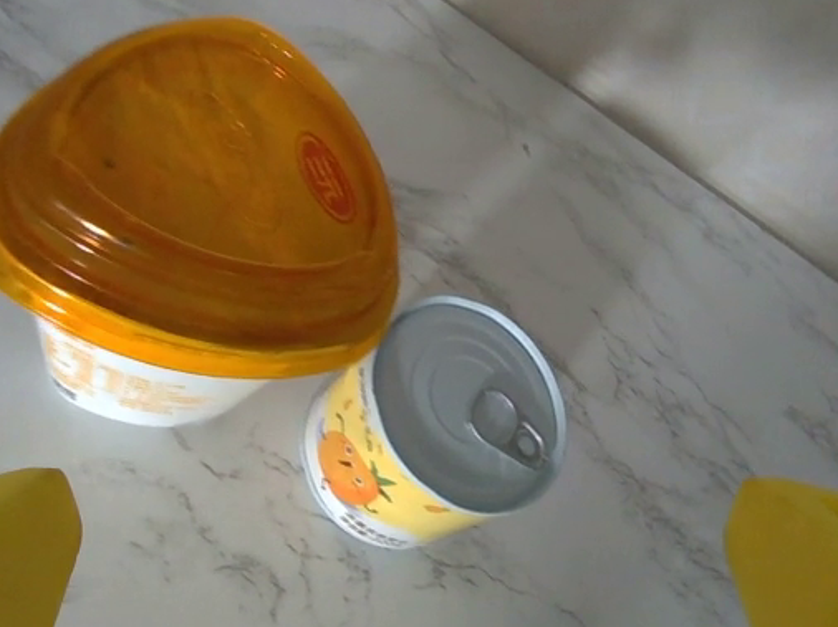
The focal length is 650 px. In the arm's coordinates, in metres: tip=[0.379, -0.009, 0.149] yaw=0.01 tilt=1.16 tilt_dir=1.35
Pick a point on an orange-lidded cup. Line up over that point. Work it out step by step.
Orange-lidded cup: at (183, 202)
Where the gripper would land: (188, 617)
Offset right in the picture ~ -0.038 m
Offset up in the picture ~ 0.069 m
Picture right, in the arm's axes = (cos(yaw), sin(yaw)) = (cos(0.01), sin(0.01)) = (1.000, 0.010)
Picture up, in the arm's axes = (-sin(yaw), cos(yaw)) = (-0.010, 1.000)
Move = offset right * picture right + offset up * picture up = -0.038 * (1.000, 0.010) + 0.069 * (-0.010, 1.000) = (-0.039, 0.069) m
Target = tip + move = (0.379, -0.009) + (-0.039, 0.069) = (0.340, 0.060) m
Distance to move = sqrt((-0.039)**2 + 0.069**2) = 0.079 m
Already lined up (within 0.02 m)? 0.079 >= 0.02, so no
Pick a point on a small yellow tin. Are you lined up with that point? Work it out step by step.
Small yellow tin: at (436, 437)
Where the gripper would land: (188, 617)
Offset right in the picture ~ 0.052 m
Offset up in the picture ~ 0.048 m
Picture right, in the arm's axes = (cos(yaw), sin(yaw)) = (cos(0.01), sin(0.01)) = (1.000, 0.010)
Picture up, in the arm's axes = (-sin(yaw), cos(yaw)) = (-0.010, 1.000)
Move = offset right * picture right + offset up * picture up = 0.052 * (1.000, 0.010) + 0.048 * (-0.010, 1.000) = (0.052, 0.049) m
Target = tip + move = (0.379, -0.009) + (0.052, 0.049) = (0.431, 0.040) m
Distance to move = sqrt(0.052**2 + 0.049**2) = 0.071 m
Lined up (within 0.02 m)? 0.071 >= 0.02, so no
